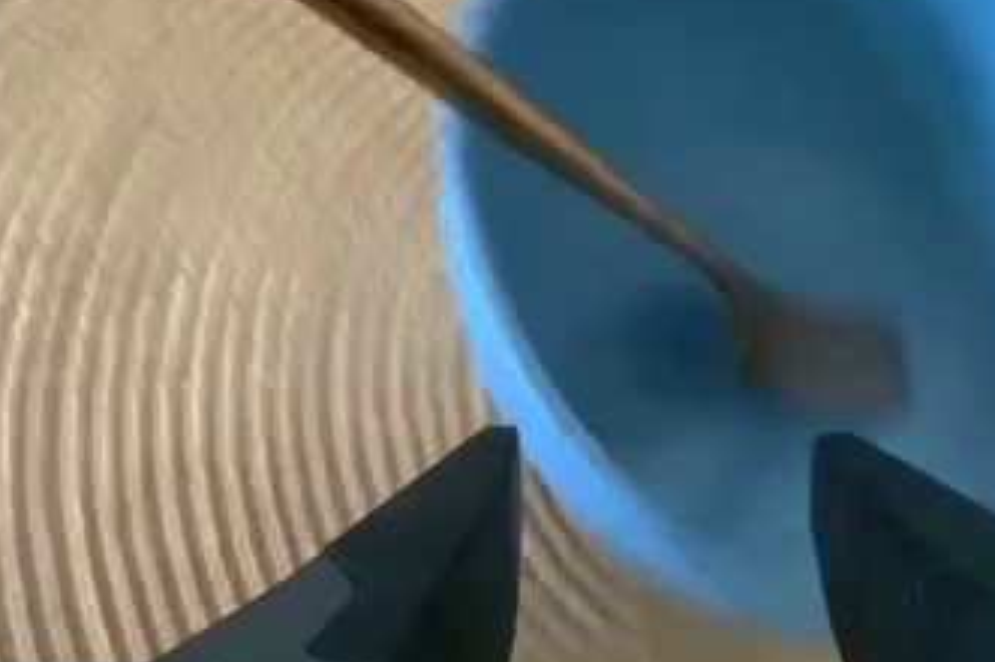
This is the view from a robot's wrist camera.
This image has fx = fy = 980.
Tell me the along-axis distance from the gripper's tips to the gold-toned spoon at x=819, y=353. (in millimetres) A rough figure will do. About 93 mm, forward only.
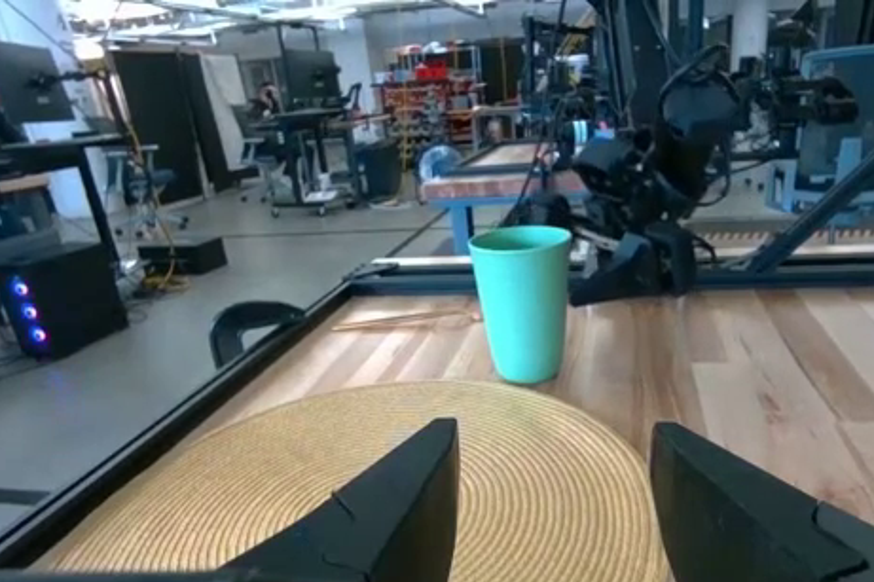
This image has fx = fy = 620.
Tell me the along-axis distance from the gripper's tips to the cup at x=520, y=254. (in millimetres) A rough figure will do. About 372 mm, forward only.
